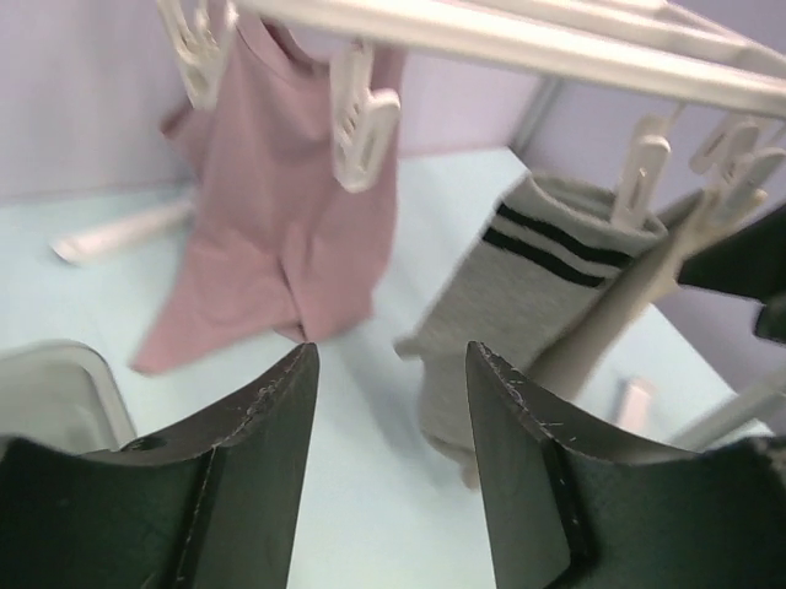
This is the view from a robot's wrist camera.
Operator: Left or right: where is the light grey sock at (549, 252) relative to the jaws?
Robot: right
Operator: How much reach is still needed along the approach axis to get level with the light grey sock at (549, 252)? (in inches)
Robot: 4
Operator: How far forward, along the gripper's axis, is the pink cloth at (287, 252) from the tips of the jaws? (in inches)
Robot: 12
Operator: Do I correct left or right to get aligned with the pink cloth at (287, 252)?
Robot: left
